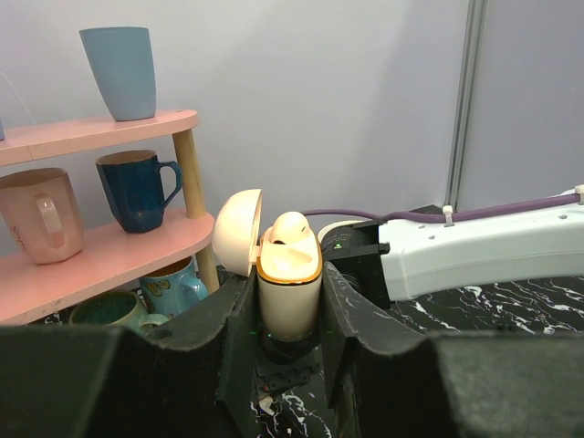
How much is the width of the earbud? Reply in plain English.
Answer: 14 millimetres or so.
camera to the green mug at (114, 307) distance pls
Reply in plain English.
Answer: Estimated at 527 millimetres.
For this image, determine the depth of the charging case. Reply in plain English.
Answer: Somewhere near 115 millimetres.
